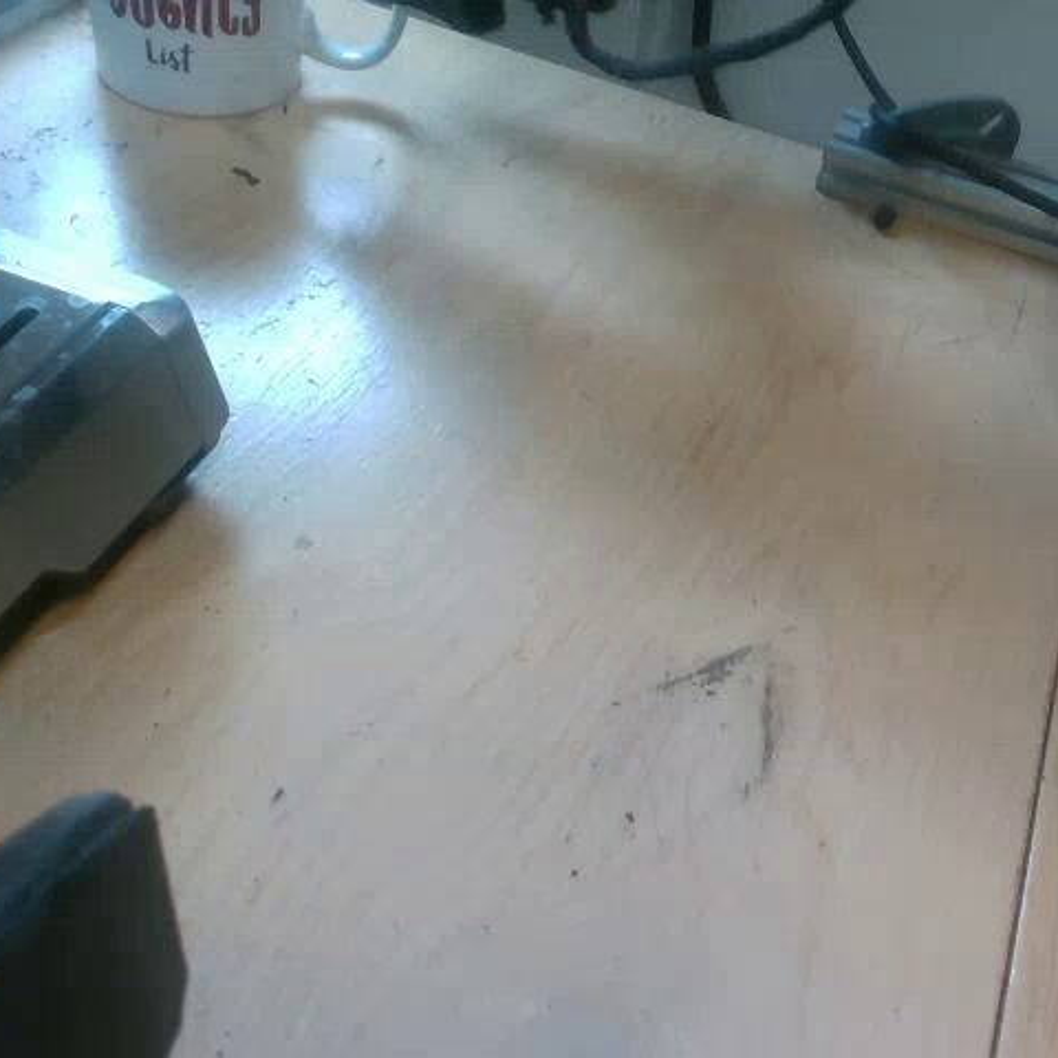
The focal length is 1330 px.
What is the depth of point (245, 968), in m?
0.287
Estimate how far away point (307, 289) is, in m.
0.460
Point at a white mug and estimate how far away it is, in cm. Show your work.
Pixel: (195, 54)
Edges: (98, 59), (384, 59)
Span in the image = 384 - 98 = 286 px
Actual span ≈ 11.3 cm
Distance from the camera = focal length * actual span / span in the image = 1330 * 11.3 / 286 = 52.5 cm
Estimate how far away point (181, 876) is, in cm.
30.0
